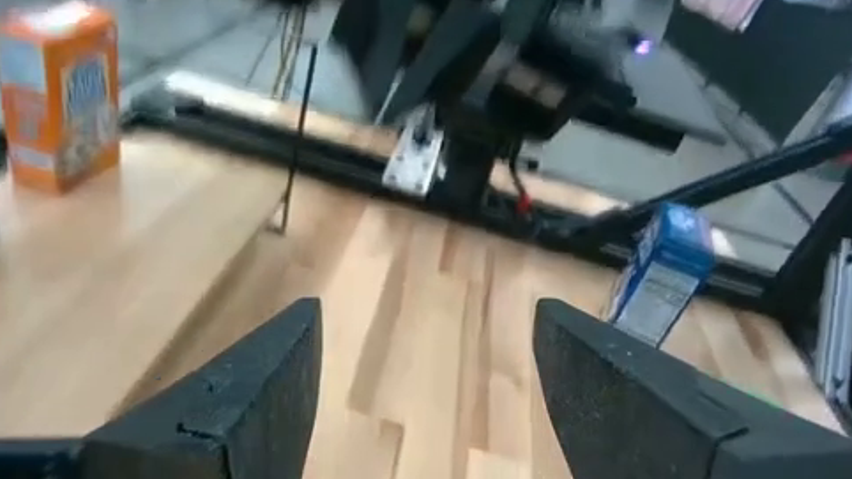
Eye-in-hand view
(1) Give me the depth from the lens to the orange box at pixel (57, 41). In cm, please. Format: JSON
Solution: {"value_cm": 37.7}
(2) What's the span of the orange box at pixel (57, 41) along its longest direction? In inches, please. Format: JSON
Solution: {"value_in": 5.1}
